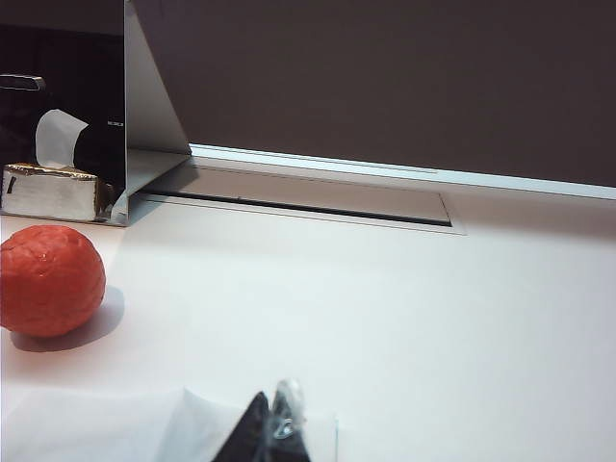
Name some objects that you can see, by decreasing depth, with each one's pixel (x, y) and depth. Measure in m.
- tissue pack: [71, 193]; 0.439 m
- red ball: [52, 277]; 0.273 m

